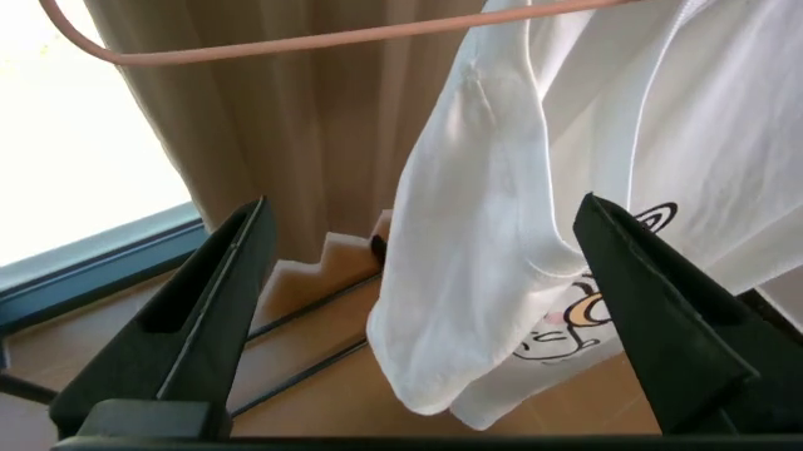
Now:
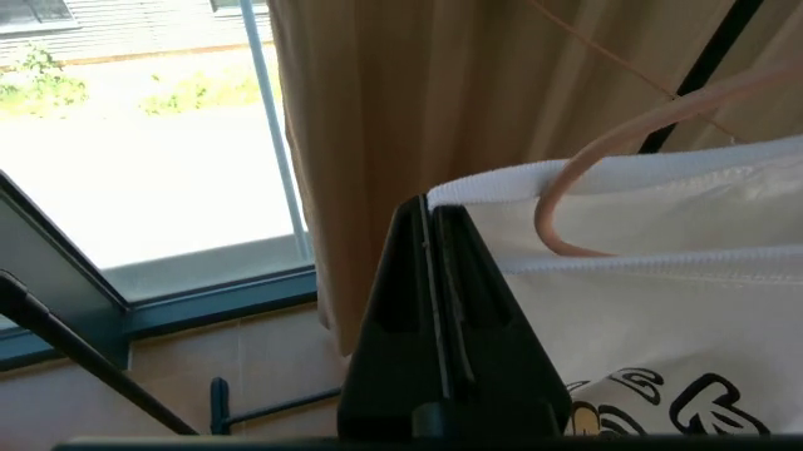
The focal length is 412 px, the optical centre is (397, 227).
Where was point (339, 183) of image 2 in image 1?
[196, 116]
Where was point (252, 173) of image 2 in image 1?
[104, 124]
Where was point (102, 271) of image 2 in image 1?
out of view
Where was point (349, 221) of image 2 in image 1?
[220, 158]
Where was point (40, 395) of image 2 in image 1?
out of view
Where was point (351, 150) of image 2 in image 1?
[201, 77]
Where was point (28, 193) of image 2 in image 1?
out of view
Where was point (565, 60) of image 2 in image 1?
out of view
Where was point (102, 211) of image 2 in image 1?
out of view
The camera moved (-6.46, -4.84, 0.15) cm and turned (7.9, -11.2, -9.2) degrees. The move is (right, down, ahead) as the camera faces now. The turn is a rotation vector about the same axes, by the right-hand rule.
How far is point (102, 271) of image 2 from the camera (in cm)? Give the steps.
Same point in image 1: out of view, so can't triangulate
Depth by eye ~ 119.8 cm
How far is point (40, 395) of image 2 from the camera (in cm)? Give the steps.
Same point in image 1: out of view, so can't triangulate
Depth by eye ~ 111.6 cm
